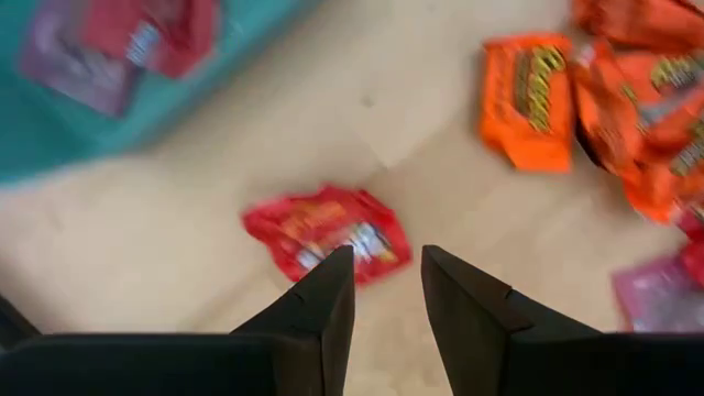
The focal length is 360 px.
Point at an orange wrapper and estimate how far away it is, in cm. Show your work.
Position in the image: (526, 122)
Opposite edges: (523, 170), (532, 36)
Size in the image = √((532 - 523)² + (170 - 36)²) = 134 px
Actual size ≈ 6.9 cm
Depth = focal length · actual size / size in the image = 360 · 6.9 / 134 = 18.5 cm
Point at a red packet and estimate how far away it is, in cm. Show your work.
Position in the image: (304, 224)
Opposite edges: (270, 253), (397, 221)
Size in the image = √((397 - 270)² + (253 - 221)²) = 131 px
Actual size ≈ 7.0 cm
Depth = focal length · actual size / size in the image = 360 · 7.0 / 131 = 19.2 cm
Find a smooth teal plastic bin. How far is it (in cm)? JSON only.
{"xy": [55, 133], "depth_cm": 17.2}
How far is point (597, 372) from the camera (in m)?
0.041
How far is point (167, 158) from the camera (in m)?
0.194
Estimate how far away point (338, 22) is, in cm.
19.1
